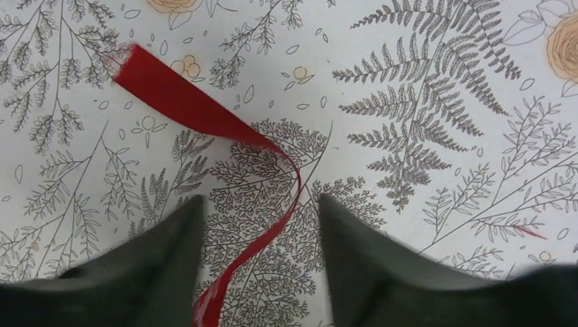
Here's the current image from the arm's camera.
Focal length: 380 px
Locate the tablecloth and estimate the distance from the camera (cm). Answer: [432, 74], 22 centimeters
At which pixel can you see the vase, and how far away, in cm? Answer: I can't tell, because I don't see any vase.
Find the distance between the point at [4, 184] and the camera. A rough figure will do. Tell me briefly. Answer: Maybe 22 centimeters.
